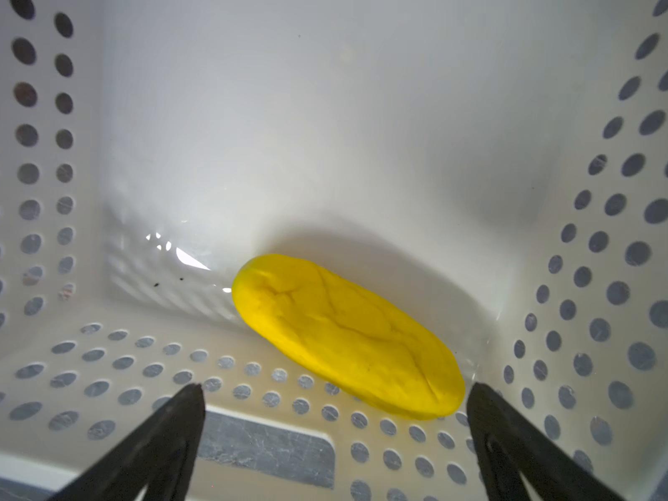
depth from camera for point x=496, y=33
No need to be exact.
12cm

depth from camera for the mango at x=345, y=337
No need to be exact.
13cm

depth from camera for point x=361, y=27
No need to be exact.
13cm

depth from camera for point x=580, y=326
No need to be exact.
12cm

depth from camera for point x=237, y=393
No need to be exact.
14cm

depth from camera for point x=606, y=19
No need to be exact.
12cm

